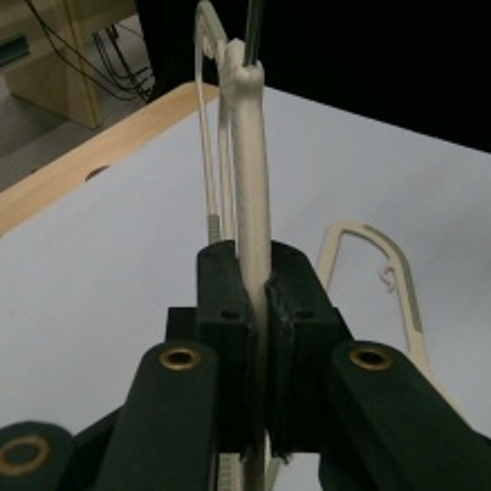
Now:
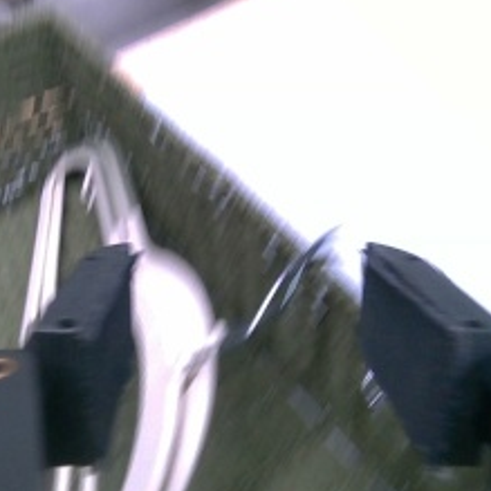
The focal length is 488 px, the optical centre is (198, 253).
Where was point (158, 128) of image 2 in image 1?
out of view
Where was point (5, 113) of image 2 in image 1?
out of view
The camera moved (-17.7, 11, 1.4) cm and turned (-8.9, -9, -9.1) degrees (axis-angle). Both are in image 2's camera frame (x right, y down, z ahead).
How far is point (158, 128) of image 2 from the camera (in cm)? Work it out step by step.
Same point in image 1: out of view, so can't triangulate
Estimated depth ~ 23.0 cm
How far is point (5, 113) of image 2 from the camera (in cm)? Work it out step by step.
Same point in image 1: out of view, so can't triangulate
Estimated depth ~ 32.1 cm
